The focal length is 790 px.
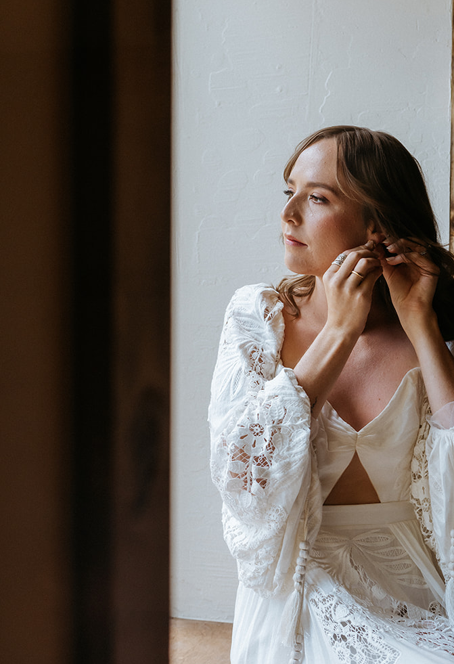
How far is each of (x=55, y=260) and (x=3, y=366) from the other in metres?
0.04

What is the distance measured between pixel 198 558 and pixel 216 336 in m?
0.53

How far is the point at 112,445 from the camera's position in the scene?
25cm

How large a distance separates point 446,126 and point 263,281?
1.69 feet

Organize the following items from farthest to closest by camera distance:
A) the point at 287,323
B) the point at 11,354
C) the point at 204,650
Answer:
the point at 204,650, the point at 287,323, the point at 11,354

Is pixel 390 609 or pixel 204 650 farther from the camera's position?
pixel 204 650

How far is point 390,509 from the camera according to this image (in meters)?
1.28

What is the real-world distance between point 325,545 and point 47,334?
106 centimetres

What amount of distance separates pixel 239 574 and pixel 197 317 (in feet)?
2.66

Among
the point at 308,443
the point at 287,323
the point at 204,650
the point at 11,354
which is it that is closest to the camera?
the point at 11,354

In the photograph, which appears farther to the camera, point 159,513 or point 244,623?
point 244,623

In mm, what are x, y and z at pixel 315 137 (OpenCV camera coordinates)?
(151, -330, 1374)

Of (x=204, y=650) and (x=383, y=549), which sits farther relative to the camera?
(x=204, y=650)

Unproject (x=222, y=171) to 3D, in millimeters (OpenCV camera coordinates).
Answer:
(-10, -373, 1875)

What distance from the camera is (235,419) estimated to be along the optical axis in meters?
1.20

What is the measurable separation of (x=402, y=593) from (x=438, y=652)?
16 cm

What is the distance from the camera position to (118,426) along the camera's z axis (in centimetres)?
25

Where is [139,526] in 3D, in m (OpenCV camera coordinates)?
(-0.03, 0.06, 0.26)

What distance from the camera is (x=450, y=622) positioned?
118cm

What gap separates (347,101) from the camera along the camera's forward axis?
179 centimetres

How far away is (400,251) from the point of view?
1315 millimetres

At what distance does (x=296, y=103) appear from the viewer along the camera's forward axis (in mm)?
1826

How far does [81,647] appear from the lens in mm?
246
